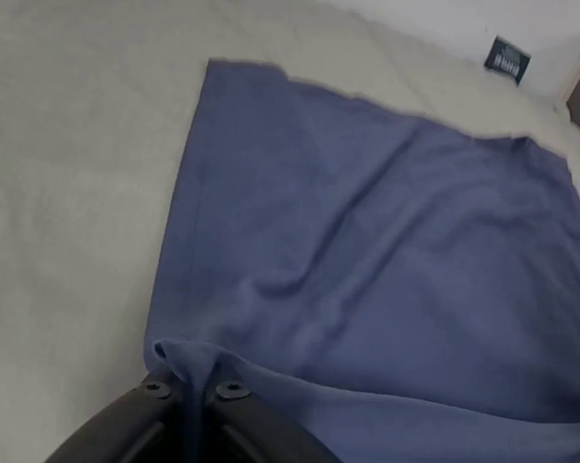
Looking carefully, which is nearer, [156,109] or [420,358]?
[420,358]

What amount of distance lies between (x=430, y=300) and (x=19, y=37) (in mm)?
537

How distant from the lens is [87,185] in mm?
230

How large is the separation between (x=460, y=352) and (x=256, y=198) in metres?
0.20

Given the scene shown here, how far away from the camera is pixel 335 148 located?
1.163 ft

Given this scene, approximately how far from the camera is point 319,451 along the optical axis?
0.07 m

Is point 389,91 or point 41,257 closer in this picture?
point 41,257

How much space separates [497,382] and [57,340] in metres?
0.31

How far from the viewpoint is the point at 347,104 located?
425 mm

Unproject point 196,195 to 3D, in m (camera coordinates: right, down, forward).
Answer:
(-0.068, -0.026, 0.258)

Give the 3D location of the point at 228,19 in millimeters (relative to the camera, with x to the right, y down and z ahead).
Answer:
(-85, -345, 521)

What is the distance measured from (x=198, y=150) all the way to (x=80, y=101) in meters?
0.13

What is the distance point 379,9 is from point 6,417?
1.24m

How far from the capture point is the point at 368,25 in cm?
82.9

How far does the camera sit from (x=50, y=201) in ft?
0.69

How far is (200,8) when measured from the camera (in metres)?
0.53

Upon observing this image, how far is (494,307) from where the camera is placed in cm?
29.5

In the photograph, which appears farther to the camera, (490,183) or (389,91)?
(389,91)

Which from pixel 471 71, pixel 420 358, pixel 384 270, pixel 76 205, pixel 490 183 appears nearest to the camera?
pixel 76 205

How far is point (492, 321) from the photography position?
284 millimetres

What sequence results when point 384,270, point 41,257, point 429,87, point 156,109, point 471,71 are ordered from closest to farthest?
point 41,257 < point 384,270 < point 156,109 < point 429,87 < point 471,71

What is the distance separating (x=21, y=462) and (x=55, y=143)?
0.23 meters

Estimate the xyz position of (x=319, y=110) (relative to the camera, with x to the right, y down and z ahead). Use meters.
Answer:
(0.036, -0.133, 0.394)
